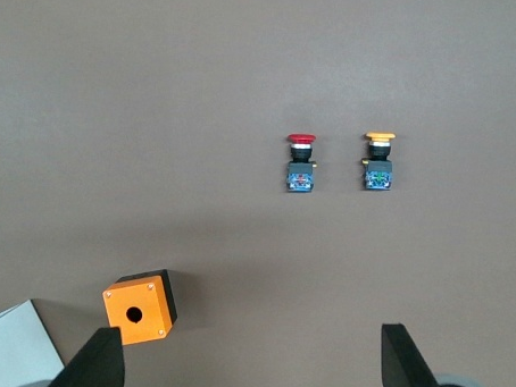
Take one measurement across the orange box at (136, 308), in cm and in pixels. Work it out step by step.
Actual size ≈ 8.7 cm
Opposite edges: (107, 314), (173, 301)
Size in pixels = √((173 - 107)² + (314 - 301)²) = 67 px
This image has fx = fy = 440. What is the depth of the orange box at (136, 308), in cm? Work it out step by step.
Distance from the camera = focal length · actual size / size in pixels = 440 · 8.7 / 67 = 57.1 cm
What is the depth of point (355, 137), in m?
0.616
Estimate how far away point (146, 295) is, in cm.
58.1
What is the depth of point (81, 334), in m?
0.651
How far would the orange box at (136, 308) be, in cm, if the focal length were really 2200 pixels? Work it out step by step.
Distance from the camera = focal length · actual size / size in pixels = 2200 · 8.7 / 67 = 285.7 cm
